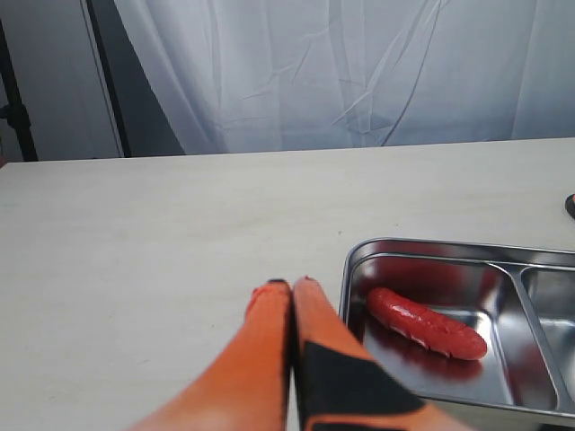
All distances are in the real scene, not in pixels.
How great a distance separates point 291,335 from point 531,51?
0.775m

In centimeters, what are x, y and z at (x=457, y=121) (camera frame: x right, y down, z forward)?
(29.7, -12.8, 77.1)

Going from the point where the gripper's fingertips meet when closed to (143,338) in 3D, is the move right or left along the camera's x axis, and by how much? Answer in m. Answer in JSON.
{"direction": "left", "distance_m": 0.122}

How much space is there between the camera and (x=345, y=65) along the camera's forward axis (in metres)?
0.724

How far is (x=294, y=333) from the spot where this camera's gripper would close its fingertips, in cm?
2.0

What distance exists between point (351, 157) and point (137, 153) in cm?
63.7

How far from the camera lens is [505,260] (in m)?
0.362

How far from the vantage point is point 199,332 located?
37.8 centimetres

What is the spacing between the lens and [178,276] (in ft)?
1.460

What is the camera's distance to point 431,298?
386mm

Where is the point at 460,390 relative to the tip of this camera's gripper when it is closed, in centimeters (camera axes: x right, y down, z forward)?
(12.4, 10.9, 20.3)

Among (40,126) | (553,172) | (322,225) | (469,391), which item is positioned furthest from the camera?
(40,126)

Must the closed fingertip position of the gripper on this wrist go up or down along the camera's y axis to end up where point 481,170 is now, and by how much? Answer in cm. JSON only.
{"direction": "up", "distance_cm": 6.7}

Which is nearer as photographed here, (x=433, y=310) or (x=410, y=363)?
(x=410, y=363)

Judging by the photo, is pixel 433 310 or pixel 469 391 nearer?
pixel 469 391

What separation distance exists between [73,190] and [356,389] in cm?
62.1

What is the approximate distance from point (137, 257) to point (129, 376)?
0.508 feet

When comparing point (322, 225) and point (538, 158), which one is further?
point (538, 158)

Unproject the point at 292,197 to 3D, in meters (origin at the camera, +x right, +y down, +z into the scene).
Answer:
(0.008, 0.002, 0.573)

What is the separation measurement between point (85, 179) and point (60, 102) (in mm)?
473

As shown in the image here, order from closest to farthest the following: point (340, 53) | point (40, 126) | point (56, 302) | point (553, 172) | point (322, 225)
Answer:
point (56, 302)
point (322, 225)
point (553, 172)
point (340, 53)
point (40, 126)

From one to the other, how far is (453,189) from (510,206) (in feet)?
0.234

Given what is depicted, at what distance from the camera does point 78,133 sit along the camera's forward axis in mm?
1052

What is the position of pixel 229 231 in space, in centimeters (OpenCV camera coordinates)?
(-6.5, 4.1, 50.9)

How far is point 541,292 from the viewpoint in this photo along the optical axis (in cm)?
36.6

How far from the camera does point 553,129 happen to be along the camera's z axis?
2.568 ft

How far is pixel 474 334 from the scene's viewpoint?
336 mm
